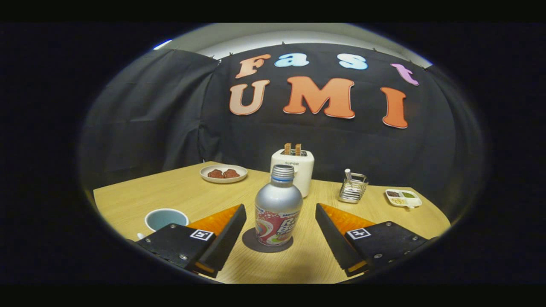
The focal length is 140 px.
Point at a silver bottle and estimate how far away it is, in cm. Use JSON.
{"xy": [277, 207], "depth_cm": 17.5}
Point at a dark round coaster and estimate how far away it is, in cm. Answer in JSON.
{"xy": [262, 247], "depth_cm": 21.5}
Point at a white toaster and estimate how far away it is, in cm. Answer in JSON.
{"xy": [298, 170], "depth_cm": 41.1}
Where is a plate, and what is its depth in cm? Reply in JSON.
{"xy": [224, 173], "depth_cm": 58.1}
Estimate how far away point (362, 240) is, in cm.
6.2
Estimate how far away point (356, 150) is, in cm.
62.2
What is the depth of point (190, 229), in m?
0.07
